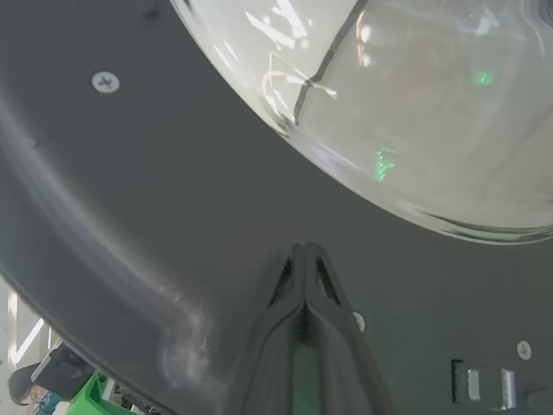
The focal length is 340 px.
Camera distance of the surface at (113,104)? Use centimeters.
10.7
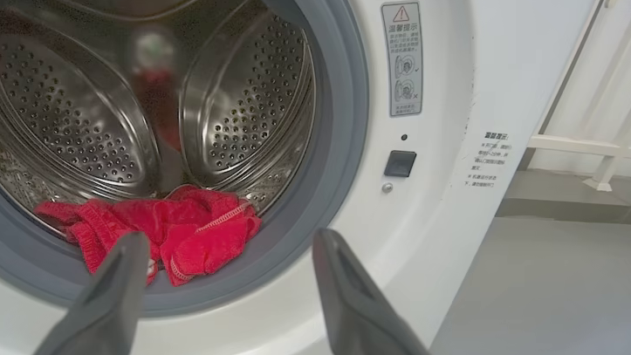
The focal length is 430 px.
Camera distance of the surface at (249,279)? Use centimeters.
37.3
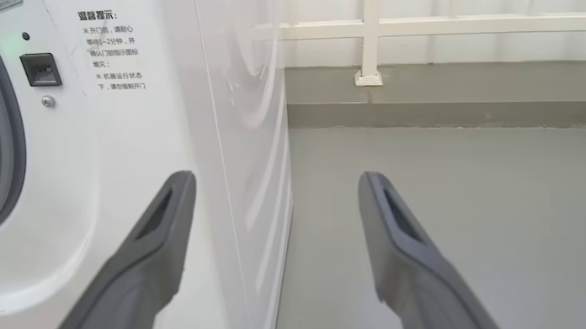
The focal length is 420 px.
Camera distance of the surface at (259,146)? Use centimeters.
47.9
